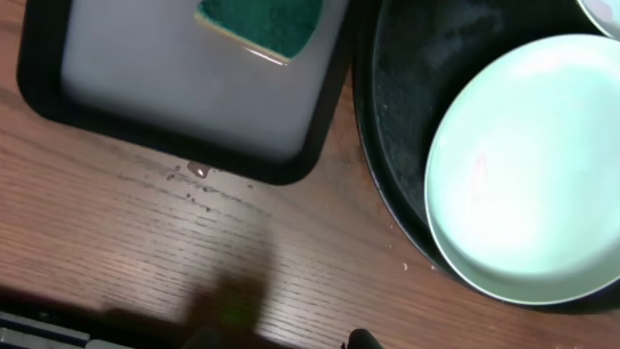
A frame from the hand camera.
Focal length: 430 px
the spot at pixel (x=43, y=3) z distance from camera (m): 0.248
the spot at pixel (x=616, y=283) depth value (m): 0.337
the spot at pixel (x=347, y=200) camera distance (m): 0.318
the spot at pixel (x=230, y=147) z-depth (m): 0.300
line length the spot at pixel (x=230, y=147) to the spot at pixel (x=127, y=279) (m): 0.130
